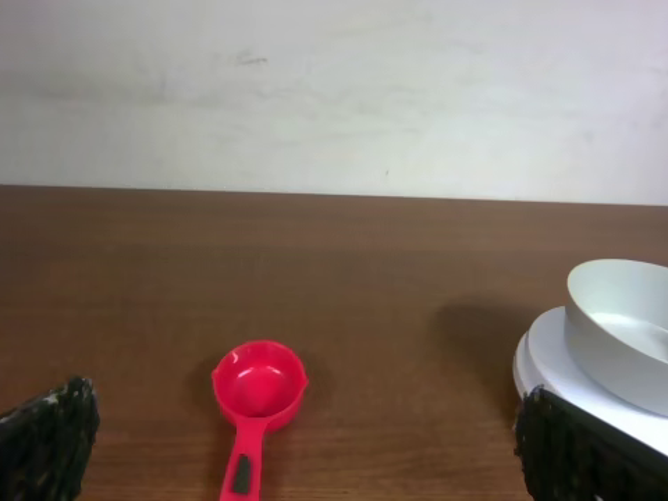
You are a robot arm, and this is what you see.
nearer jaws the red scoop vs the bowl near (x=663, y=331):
The red scoop
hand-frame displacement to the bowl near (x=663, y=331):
Right by 25.3 cm; down by 12.4 cm; forward by 19.7 cm
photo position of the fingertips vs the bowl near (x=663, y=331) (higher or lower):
Lower
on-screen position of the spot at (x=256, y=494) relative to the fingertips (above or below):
Below
